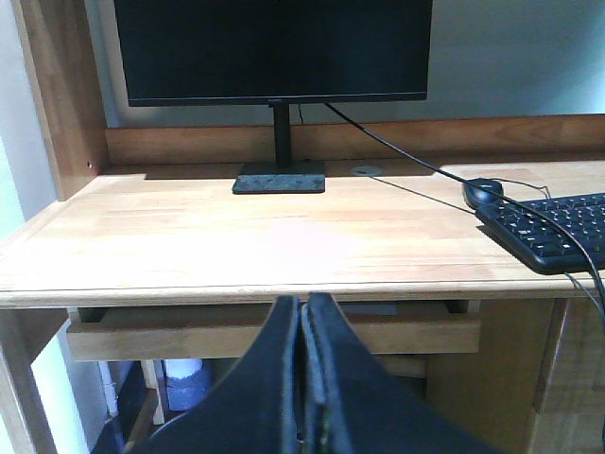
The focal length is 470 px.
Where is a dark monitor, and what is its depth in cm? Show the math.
Pixel: (276, 54)
Edge pixels: (128, 96), (425, 96)
Span in the image = 425 - 128 = 297 px
Physical span ~ 52.9 cm
Depth = focal length * physical span / span in the image = 470 * 52.9 / 297 = 83.7 cm
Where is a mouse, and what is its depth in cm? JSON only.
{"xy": [475, 198], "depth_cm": 76.2}
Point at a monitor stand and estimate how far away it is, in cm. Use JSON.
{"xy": [280, 177], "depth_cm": 91.6}
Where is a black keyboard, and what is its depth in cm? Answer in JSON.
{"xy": [541, 246], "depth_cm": 58.5}
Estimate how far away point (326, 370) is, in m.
0.080
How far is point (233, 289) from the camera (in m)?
0.562
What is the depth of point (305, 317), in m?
0.100
